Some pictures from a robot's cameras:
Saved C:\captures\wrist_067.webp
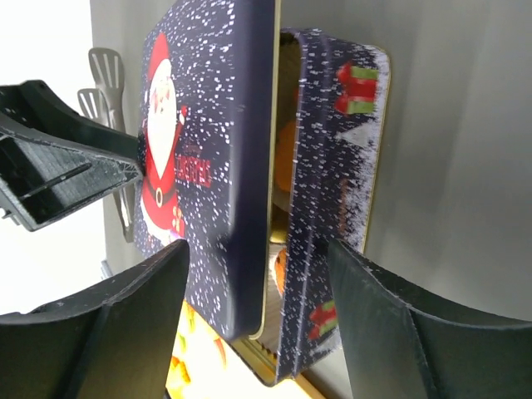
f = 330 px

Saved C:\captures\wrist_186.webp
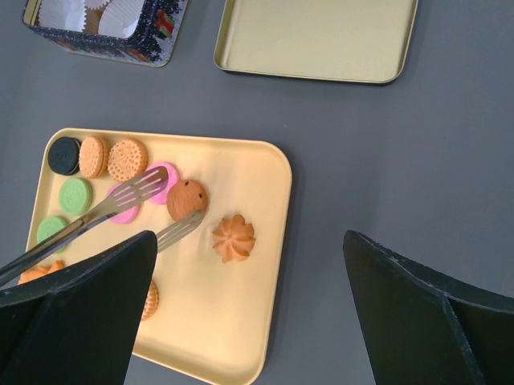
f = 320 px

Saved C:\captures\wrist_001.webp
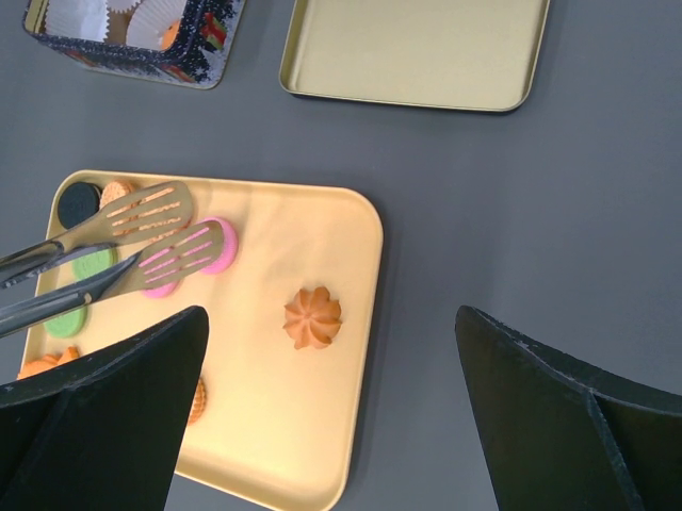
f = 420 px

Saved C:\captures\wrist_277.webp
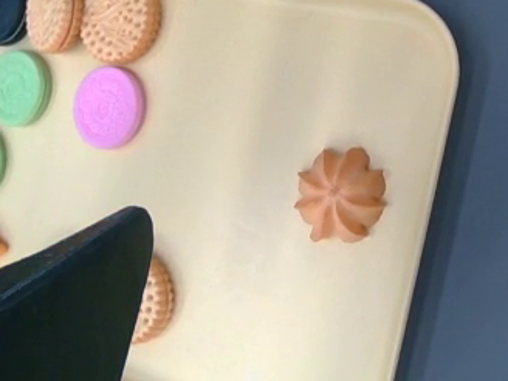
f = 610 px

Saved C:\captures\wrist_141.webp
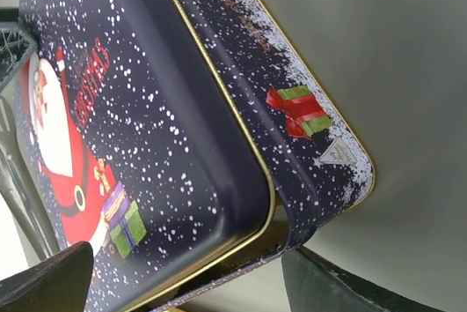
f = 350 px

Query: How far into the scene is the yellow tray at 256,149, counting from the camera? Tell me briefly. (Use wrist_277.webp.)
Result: Roughly 29.4 cm from the viewpoint.
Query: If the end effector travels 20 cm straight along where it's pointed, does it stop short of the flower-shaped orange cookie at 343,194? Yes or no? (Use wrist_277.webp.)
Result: no
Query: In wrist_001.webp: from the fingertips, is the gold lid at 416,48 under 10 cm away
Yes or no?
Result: no
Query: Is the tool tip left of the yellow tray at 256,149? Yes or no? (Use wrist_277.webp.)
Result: no
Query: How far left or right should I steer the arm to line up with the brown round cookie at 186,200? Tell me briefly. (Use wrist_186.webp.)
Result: Close to 6.4 cm left.
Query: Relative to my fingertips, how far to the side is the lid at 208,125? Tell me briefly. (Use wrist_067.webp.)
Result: It's 2.3 cm left.
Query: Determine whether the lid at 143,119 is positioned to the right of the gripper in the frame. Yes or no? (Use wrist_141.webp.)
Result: no
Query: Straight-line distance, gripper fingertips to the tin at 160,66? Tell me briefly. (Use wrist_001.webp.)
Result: Close to 27.9 cm.
